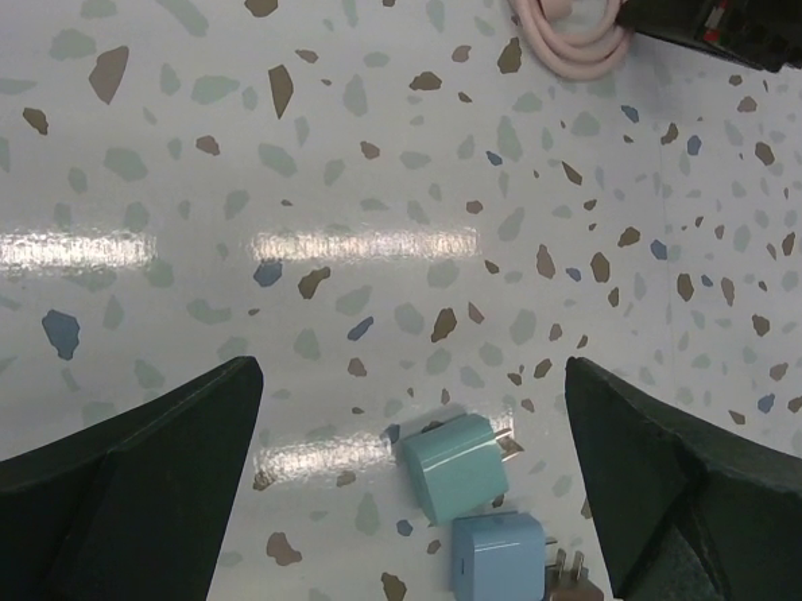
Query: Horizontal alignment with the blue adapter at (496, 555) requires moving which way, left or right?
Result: Right!
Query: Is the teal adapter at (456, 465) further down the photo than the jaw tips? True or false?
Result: True
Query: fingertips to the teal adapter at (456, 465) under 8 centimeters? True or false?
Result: false
